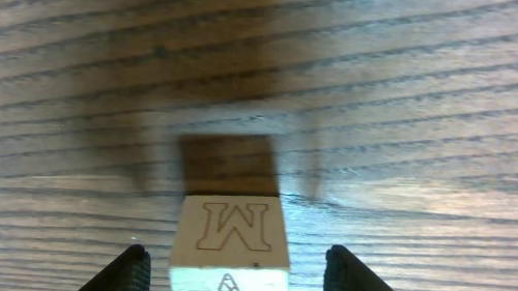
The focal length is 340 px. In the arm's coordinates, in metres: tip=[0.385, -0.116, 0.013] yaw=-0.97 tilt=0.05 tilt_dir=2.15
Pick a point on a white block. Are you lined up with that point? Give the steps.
White block: pixel (229, 254)
Where the gripper would land: (228, 263)
Error right in the image ≈ 0.001 m
Error up in the image ≈ 0.010 m
Image right, in the arm's axes = (cos(yaw), sin(yaw)) = (cos(-0.97), sin(-0.97)) = (0.565, -0.825)
Image up, in the arm's axes = (-sin(yaw), cos(yaw)) = (0.825, 0.565)
Move = error right × image right + error up × image up = 0.001 × (0.565, -0.825) + 0.010 × (0.825, 0.565) = (0.009, 0.005) m
Goal = tip + move = (0.385, -0.116) + (0.009, 0.005) = (0.394, -0.111) m
Distance to move = √(0.009² + 0.005²) = 0.010 m
Lined up (within 0.02 m)? 0.010 < 0.02, so yes
